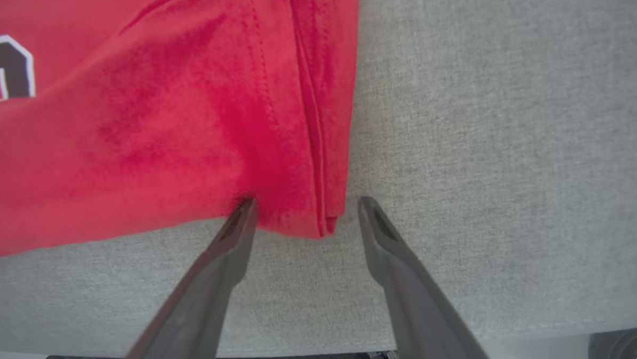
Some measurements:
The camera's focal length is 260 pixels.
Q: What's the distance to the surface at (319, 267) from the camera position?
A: 11.0 centimeters
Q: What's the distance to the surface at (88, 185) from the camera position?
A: 11.6 centimeters
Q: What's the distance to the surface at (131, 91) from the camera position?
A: 10.6 centimeters
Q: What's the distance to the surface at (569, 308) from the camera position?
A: 9.9 centimeters
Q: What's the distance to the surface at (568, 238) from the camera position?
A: 9.6 centimeters
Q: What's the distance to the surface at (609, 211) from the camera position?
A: 9.3 centimeters
